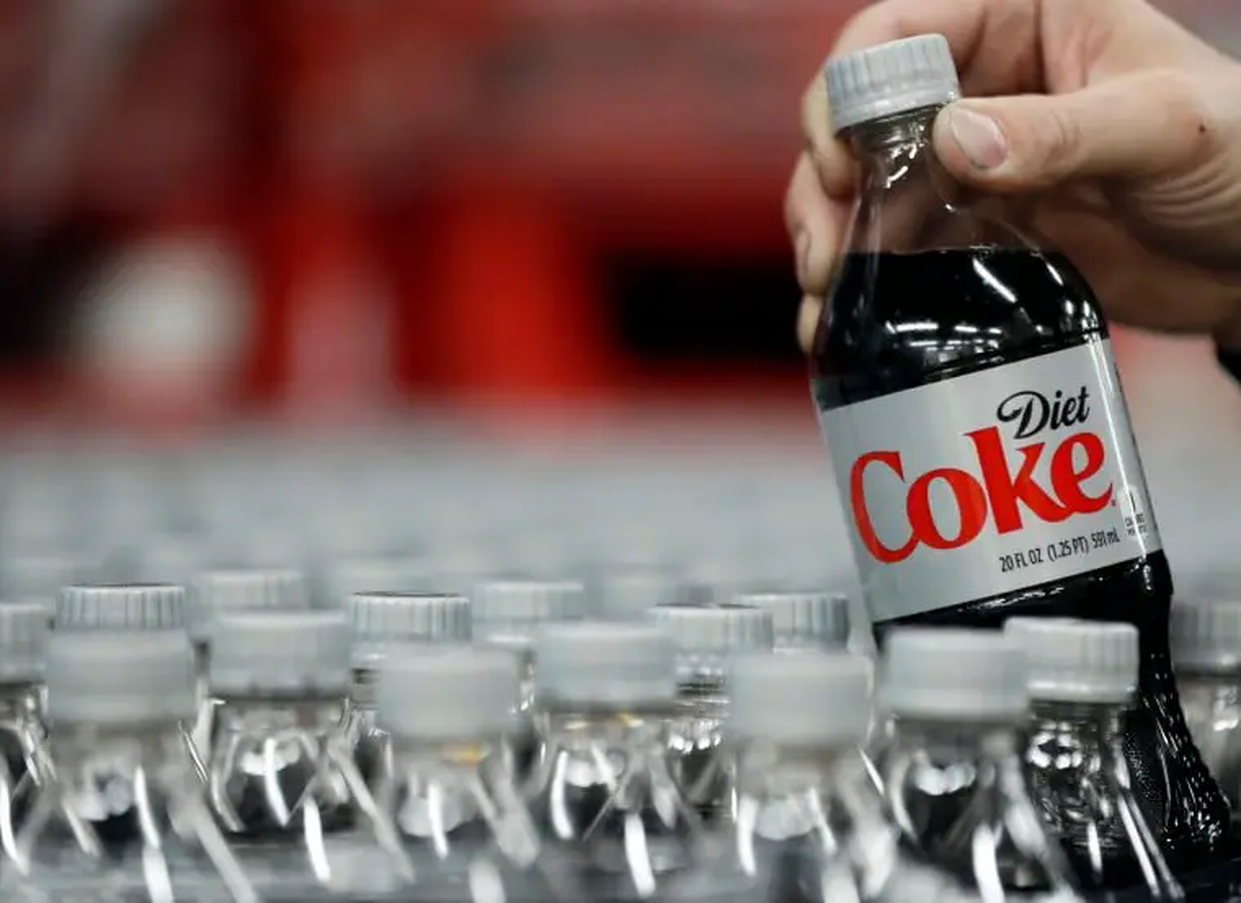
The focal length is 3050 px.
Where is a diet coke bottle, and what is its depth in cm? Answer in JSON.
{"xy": [988, 420], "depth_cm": 70.9}
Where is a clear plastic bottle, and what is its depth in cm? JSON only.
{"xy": [283, 745], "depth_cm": 67.6}
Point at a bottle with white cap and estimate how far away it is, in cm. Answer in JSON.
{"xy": [1086, 751], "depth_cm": 67.9}
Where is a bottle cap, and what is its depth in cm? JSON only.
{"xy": [120, 676], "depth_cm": 63.5}
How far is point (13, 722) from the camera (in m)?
0.713
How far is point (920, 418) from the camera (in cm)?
71.5
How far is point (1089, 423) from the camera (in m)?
0.717
